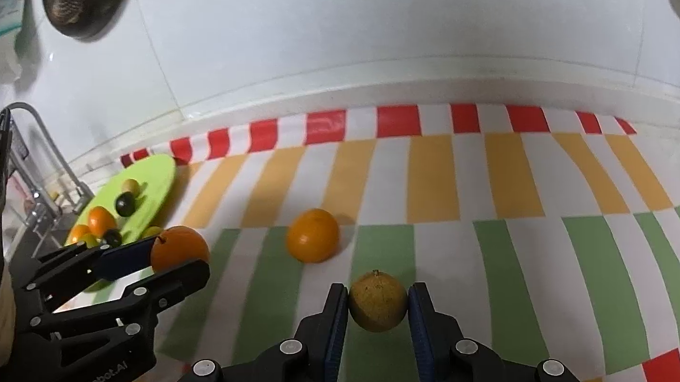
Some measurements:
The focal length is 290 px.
**Under the convention that brightness falls off with distance from the lens in a depth image, which object shows up more dimly, the small yellow round fruit at column 377, row 294 or the orange fruit at column 314, row 232?**
the orange fruit

**To slip past the striped cloth at column 543, row 227 without contact, should the gripper travel along the right or left part of the frame?**
left

